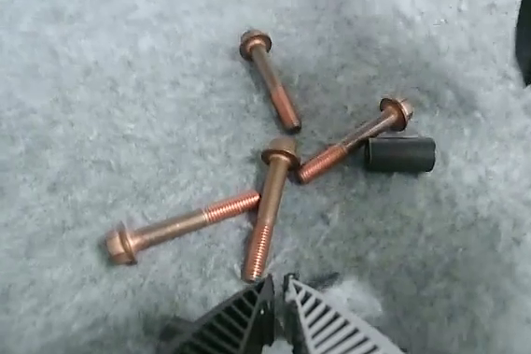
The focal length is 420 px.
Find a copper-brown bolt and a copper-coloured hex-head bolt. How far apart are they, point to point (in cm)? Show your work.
Copper-brown bolt: pixel (256, 43), depth: about 25.6 cm
Copper-coloured hex-head bolt: pixel (397, 111), depth: about 22.9 cm
Gap across the image: about 9.3 cm
Depth gap = 25.6 - 22.9 = 2.7 cm
Straight-line distance = sqrt(gap across the image^2 + depth gap^2) = sqrt(9.3^2 + 2.7^2) = 9.7 cm
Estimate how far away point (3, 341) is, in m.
0.181
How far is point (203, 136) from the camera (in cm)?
23.5
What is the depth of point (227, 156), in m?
0.228
